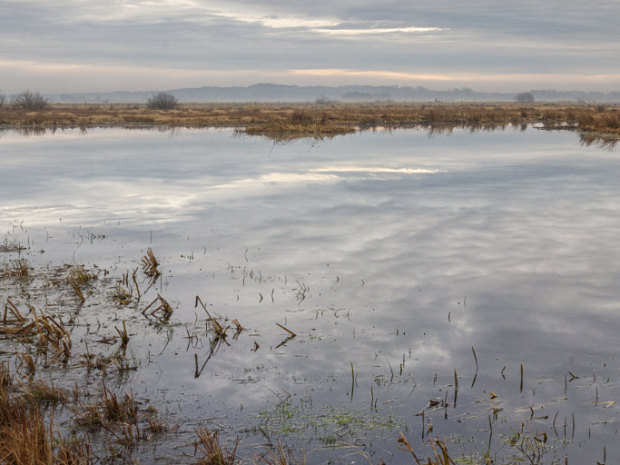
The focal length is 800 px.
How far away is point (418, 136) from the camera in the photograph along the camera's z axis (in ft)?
173

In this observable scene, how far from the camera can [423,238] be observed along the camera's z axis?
15714mm

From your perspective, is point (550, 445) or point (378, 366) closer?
point (550, 445)

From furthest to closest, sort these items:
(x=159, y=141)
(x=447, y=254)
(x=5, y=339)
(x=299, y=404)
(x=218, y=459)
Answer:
(x=159, y=141) → (x=447, y=254) → (x=5, y=339) → (x=299, y=404) → (x=218, y=459)

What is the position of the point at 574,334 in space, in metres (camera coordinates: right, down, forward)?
(3.00, 1.19, 9.43)

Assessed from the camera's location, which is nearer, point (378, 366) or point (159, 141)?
point (378, 366)

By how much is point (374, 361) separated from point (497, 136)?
4453cm

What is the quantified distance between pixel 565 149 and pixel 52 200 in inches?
1035

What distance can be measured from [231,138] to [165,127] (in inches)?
667

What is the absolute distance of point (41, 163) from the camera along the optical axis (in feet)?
109

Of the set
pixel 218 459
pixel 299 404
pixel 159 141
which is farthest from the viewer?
pixel 159 141

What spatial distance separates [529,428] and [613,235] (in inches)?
400

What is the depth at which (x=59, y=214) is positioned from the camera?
1905 centimetres

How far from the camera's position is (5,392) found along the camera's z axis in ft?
21.3

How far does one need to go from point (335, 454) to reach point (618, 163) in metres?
28.6

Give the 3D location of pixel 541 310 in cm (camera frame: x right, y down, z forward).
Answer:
(293, 101, 1050)

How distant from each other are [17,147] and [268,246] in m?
32.1

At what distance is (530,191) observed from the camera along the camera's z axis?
23.4 meters

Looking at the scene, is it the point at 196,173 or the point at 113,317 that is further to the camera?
the point at 196,173

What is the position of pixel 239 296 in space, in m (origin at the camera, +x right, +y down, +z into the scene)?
(-1.03, 0.91, 11.16)

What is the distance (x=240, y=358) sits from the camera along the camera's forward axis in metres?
8.49

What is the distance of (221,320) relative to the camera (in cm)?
986

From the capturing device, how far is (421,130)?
6163 centimetres
